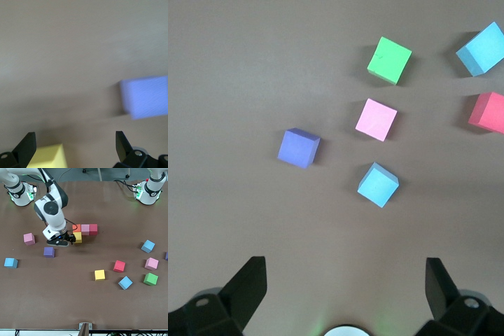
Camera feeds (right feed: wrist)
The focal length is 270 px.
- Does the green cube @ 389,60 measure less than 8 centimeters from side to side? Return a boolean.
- True
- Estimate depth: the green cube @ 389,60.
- About 482 millimeters
